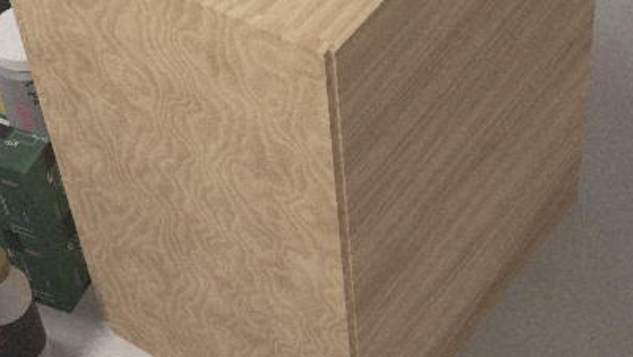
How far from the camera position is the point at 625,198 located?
1.15m

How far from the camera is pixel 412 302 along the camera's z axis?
936 mm

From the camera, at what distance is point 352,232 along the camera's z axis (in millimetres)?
812

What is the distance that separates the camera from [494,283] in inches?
41.79

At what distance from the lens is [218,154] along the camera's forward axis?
32.49 inches

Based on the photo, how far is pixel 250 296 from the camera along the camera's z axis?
0.92 meters

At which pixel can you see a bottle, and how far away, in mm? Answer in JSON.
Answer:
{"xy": [5, 313], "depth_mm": 1009}

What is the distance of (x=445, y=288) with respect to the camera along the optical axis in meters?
0.98
